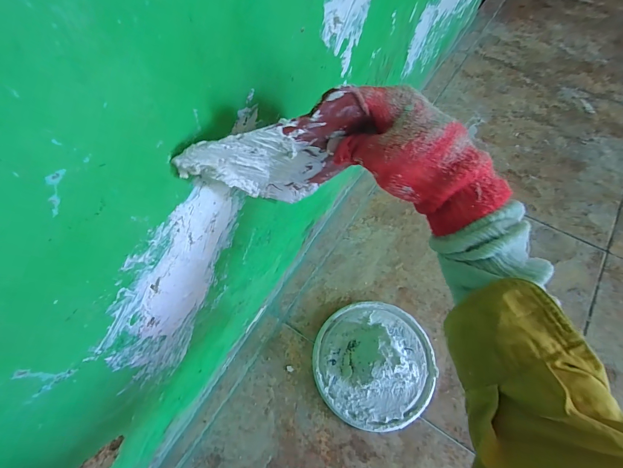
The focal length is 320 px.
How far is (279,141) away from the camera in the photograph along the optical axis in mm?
221

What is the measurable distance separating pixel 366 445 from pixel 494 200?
1.260 feet

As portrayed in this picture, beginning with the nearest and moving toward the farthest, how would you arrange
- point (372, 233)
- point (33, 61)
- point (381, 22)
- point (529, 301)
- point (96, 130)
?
point (33, 61)
point (96, 130)
point (529, 301)
point (381, 22)
point (372, 233)

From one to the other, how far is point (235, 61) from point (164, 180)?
95 millimetres

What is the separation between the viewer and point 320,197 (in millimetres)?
504

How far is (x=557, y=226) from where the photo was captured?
57.8cm

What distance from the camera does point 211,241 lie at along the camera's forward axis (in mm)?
293

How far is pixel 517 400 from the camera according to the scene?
0.642 ft

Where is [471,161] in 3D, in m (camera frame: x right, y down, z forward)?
(0.107, -0.049, 0.216)

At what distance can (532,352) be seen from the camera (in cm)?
19.7

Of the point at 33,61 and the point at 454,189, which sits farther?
the point at 454,189

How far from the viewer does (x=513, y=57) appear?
0.801 m

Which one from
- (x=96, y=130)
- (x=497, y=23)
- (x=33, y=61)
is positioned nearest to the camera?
(x=33, y=61)

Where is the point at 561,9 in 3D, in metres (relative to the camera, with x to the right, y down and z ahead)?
(0.699, -0.626, 0.898)

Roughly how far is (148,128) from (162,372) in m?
0.259

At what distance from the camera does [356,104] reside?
212mm

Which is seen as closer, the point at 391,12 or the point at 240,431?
the point at 391,12

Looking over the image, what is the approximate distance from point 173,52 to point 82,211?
0.331 ft

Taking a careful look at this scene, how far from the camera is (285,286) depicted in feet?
1.800

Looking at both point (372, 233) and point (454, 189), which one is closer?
point (454, 189)

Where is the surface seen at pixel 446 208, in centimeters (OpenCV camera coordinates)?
(9.7, -1.8, 23.0)

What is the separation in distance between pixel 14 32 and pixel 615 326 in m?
0.727

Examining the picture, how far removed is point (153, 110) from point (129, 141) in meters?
0.023
